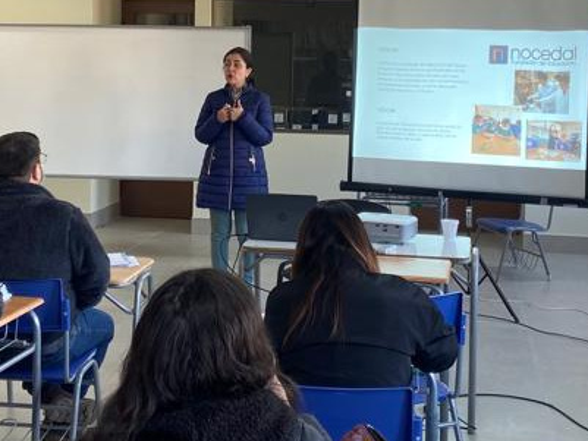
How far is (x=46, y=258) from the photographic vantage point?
11.4 feet

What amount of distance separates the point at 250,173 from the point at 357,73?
837 mm

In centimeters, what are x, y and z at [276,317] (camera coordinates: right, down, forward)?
(-5, 25, 275)

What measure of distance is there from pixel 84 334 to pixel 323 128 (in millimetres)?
5179

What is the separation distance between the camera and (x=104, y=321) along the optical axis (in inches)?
153

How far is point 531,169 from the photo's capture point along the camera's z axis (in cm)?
535

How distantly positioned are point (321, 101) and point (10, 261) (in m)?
5.49

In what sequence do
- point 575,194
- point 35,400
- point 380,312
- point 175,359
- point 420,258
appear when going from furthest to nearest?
point 575,194, point 420,258, point 35,400, point 380,312, point 175,359

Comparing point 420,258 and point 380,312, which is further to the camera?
point 420,258

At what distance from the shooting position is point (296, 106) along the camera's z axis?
28.7 feet

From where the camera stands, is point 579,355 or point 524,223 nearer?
point 579,355

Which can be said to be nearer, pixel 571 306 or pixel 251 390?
pixel 251 390

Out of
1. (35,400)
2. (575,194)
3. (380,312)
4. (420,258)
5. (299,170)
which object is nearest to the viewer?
(380,312)

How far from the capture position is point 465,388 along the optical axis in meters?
4.92

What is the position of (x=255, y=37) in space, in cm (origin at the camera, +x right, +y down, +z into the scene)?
(-33, -159, 872)

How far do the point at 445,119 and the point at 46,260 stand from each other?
2691 mm

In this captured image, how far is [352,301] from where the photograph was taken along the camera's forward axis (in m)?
2.68

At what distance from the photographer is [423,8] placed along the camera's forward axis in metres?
5.50

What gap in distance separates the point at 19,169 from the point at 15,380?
717 mm

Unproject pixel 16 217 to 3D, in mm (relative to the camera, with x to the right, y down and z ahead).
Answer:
(-959, -11, 3488)

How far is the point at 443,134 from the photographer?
549 cm

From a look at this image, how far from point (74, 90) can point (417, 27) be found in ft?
9.41

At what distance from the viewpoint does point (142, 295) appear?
15.0ft
